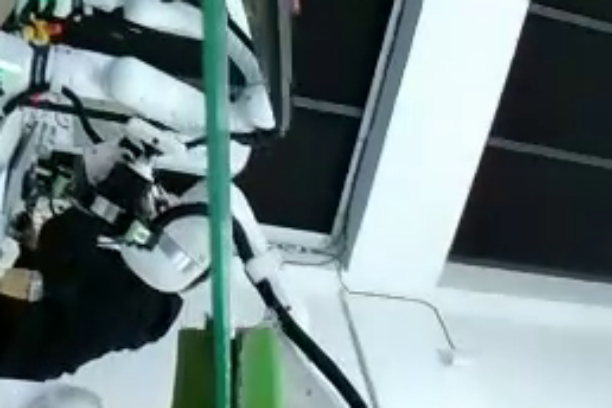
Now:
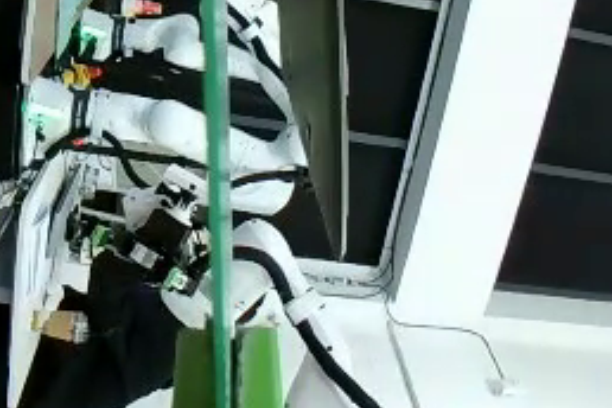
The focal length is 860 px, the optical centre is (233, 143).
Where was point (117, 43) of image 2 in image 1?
[77, 1]
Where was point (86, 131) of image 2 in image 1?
[45, 87]
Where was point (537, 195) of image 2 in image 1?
[492, 169]
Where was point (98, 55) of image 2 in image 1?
[58, 12]
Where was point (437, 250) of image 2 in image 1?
[390, 220]
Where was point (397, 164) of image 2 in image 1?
[352, 133]
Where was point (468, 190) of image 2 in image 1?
[423, 162]
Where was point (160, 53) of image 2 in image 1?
[120, 11]
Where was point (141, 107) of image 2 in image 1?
[101, 65]
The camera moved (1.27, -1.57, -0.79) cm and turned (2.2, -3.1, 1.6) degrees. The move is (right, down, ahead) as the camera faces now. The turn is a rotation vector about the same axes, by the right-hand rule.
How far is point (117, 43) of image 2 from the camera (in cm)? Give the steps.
Match in image 1: (77, 1)
Lens distortion: small
Without the rotation = (77, 1) rotated by (-2.2, 3.1, -1.6) degrees = (122, 39)
Disparity in x = 122 - 117 = 5 px, too small to triangulate
Depth by eye: about 270.4 cm
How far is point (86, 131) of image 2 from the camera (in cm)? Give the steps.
Match in image 1: (45, 87)
Lens distortion: small
Without the rotation = (45, 87) rotated by (-2.2, 3.1, -1.6) degrees = (92, 125)
Disparity in x = 92 - 86 = 6 px, too small to triangulate
Depth by eye: about 201.7 cm
